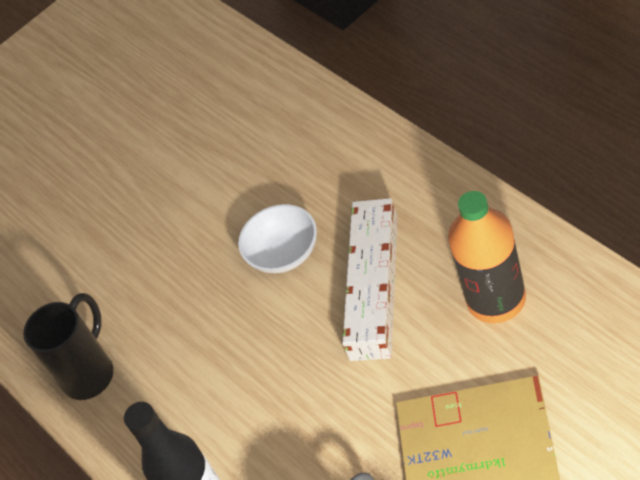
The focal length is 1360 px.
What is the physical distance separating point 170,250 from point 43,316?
0.676 ft

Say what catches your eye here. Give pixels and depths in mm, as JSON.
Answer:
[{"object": "box", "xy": [370, 280], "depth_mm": 1551}, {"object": "bowl", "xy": [278, 238], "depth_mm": 1665}]

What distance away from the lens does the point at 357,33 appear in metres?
2.723

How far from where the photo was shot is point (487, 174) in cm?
165.1

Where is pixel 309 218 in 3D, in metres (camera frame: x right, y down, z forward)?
(-0.013, -0.026, 1.638)

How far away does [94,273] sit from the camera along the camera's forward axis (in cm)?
170.8

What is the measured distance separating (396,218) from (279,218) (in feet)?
0.476

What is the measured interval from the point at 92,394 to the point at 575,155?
114.3 cm

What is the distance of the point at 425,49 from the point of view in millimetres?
2653

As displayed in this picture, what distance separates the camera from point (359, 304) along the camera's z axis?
5.038 feet

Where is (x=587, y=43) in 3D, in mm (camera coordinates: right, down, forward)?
(504, -370, 2562)

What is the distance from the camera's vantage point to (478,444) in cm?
142.7

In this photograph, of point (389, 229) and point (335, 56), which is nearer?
point (389, 229)

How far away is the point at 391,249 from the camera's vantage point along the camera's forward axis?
158.7 centimetres

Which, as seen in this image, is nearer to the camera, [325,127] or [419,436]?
[419,436]

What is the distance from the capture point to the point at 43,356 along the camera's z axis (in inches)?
59.94

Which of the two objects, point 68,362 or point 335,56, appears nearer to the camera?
point 68,362

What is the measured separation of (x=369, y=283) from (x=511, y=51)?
116.6 cm
